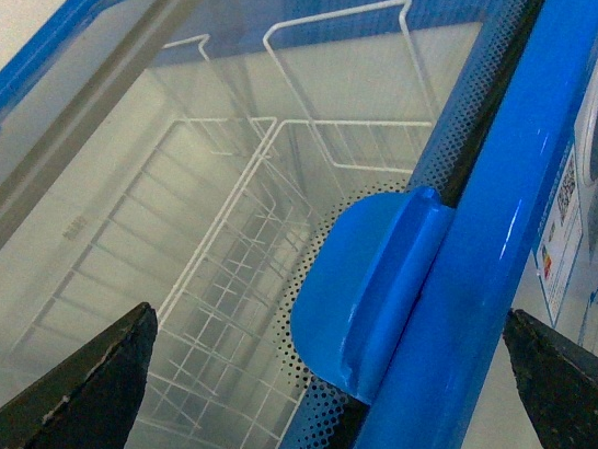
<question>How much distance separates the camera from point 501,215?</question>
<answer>14.2 cm</answer>
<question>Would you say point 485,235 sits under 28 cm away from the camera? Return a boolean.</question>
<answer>True</answer>
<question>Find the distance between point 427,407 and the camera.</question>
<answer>11.8 cm</answer>
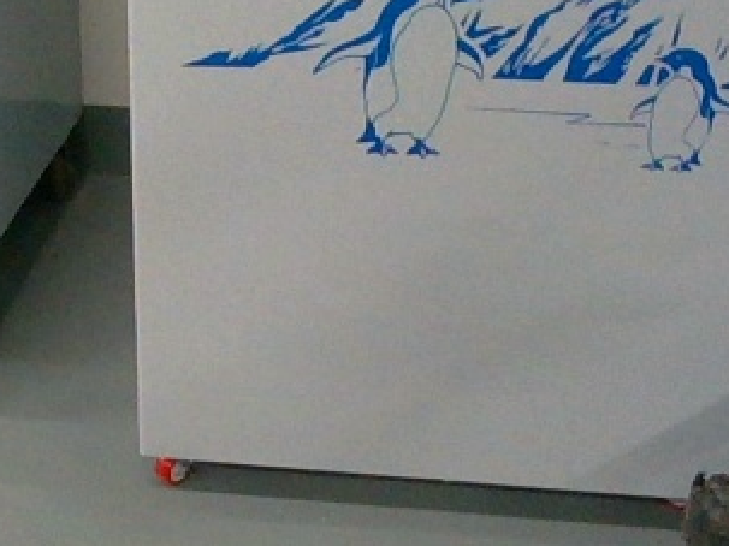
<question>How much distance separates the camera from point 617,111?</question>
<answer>62.7 cm</answer>
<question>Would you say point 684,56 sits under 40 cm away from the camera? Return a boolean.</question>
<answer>False</answer>
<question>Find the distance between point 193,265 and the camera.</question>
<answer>68.0 cm</answer>
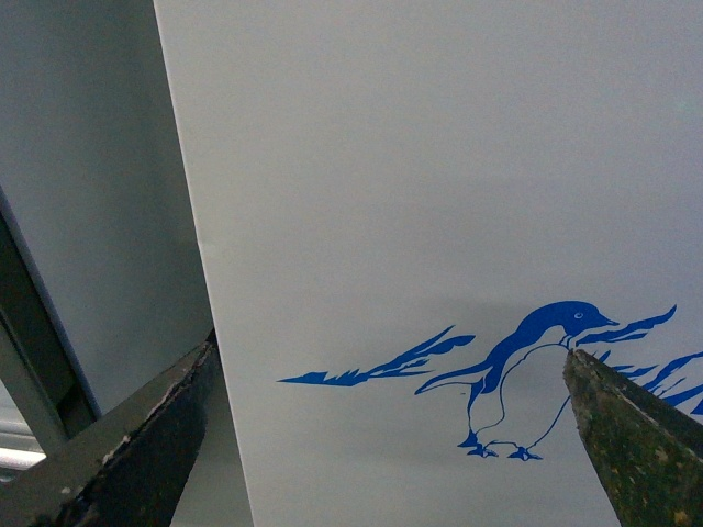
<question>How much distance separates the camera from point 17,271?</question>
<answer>35.1 cm</answer>
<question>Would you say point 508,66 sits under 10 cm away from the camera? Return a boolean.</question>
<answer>False</answer>
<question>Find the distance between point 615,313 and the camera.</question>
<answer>20.8 cm</answer>
